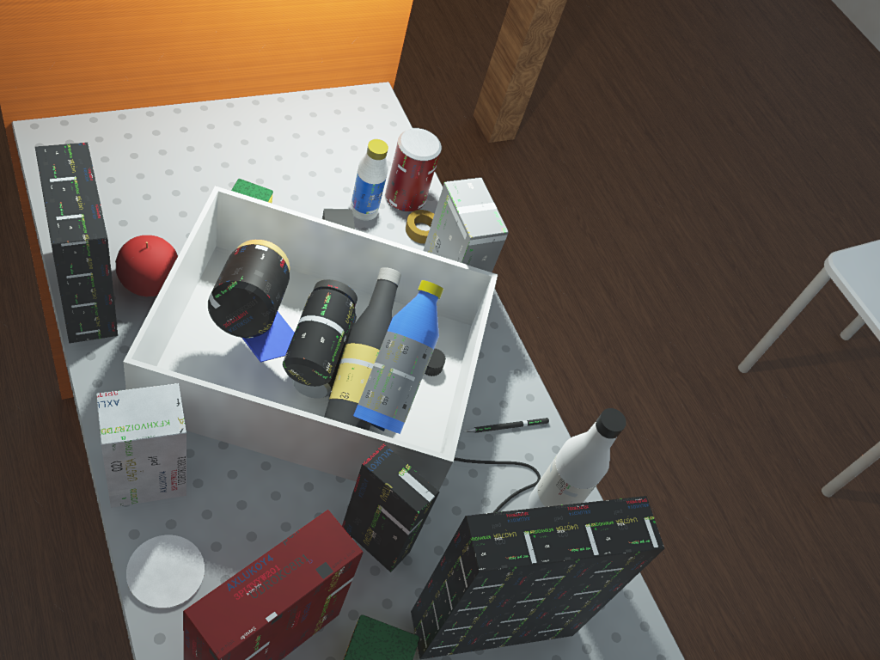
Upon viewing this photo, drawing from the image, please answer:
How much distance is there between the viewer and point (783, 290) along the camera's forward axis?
2742mm

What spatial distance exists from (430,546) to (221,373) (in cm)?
35.6

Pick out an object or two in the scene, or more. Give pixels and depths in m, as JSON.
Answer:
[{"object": "pen", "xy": [509, 425], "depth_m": 1.290}, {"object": "bottle", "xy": [579, 464], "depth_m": 1.105}]

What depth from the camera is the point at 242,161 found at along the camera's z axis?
4.831 feet

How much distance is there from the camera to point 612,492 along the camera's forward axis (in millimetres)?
2229

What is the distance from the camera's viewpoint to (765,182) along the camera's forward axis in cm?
300.3

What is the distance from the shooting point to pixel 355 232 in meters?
1.280

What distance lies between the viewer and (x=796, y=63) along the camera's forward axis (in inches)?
134.93

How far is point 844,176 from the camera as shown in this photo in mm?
3108

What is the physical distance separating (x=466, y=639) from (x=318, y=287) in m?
0.471

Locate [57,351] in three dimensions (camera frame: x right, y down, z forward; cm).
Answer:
(-77.7, 4.3, 191.8)

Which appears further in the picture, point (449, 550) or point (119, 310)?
point (119, 310)

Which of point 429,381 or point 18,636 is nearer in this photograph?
point 429,381

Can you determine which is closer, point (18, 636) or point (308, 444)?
point (308, 444)

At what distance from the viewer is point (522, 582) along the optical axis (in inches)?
36.27

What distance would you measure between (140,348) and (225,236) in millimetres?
272

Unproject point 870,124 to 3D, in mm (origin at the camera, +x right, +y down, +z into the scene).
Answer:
(1510, -721, 3310)

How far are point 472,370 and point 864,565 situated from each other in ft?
5.047
